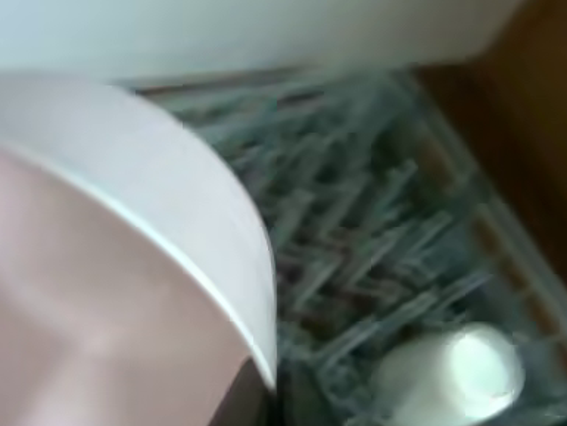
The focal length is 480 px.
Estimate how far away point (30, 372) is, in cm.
13.1
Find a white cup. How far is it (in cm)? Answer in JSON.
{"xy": [451, 381], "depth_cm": 31.5}
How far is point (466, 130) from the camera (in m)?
0.591
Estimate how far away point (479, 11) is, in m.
0.590
